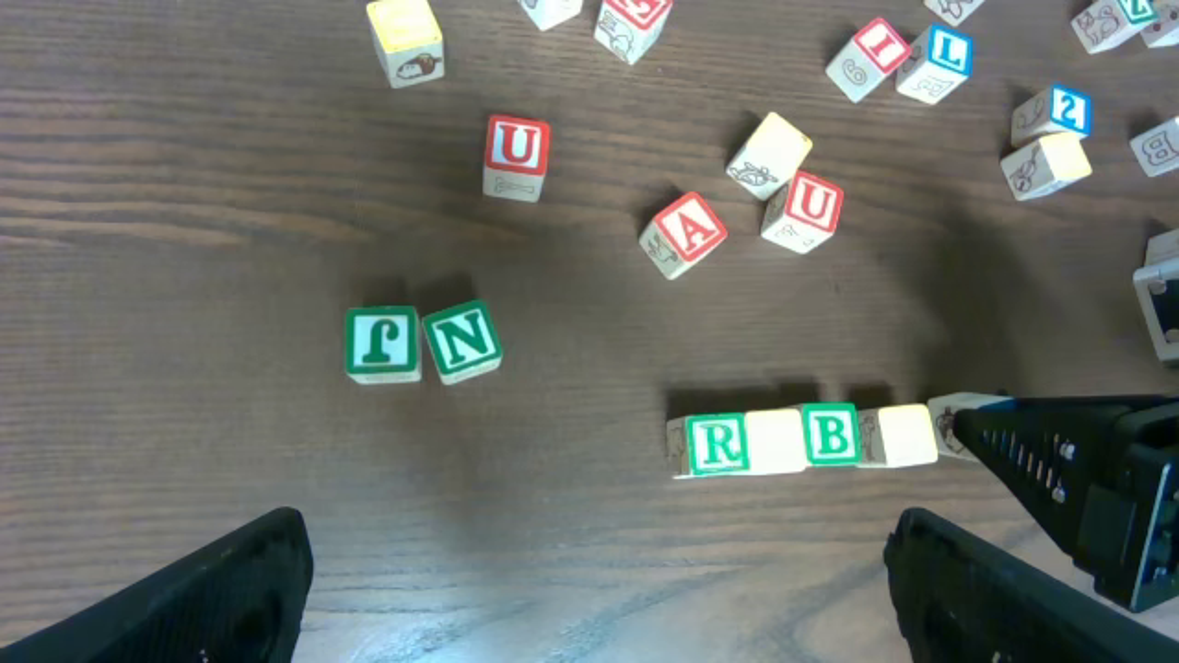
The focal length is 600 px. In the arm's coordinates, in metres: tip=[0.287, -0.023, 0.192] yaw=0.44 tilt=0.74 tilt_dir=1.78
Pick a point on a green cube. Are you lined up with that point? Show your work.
Green cube: at (461, 330)
Where the gripper would land if lowered straight down: (504, 508)
Error right in the image: about -0.025 m
Error up in the image: about 0.077 m
Image right, in the arm's axes = (cos(yaw), sin(yaw)) = (cos(0.44), sin(0.44)) = (0.905, 0.426)
Image up, in the arm's axes = (-sin(yaw), cos(yaw)) = (-0.426, 0.905)
Move = error right * image right + error up * image up = -0.025 * (0.905, 0.426) + 0.077 * (-0.426, 0.905) = (-0.055, 0.059) m
Goal = tip + move = (0.287, -0.023) + (-0.055, 0.059) = (0.232, 0.036) m
Distance to move = sqrt((-0.055)^2 + 0.059^2) = 0.081 m
Lined up (within 0.02 m)? 0.081 >= 0.02, so no
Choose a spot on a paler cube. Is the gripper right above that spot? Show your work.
Paler cube: at (940, 65)
Where the gripper would land if lowered straight down: (504, 508)
Error right in the image: about 0.249 m
Error up in the image: about 0.261 m
Image right, in the arm's axes = (cos(yaw), sin(yaw)) = (cos(0.44), sin(0.44)) = (0.905, 0.426)
Image up, in the arm's axes = (-sin(yaw), cos(yaw)) = (-0.426, 0.905)
Move = error right * image right + error up * image up = 0.249 * (0.905, 0.426) + 0.261 * (-0.426, 0.905) = (0.114, 0.342) m
Goal = tip + move = (0.287, -0.023) + (0.114, 0.342) = (0.401, 0.319) m
Distance to move = sqrt(0.114^2 + 0.342^2) = 0.360 m
Lined up (within 0.02 m)? 0.360 >= 0.02, so no
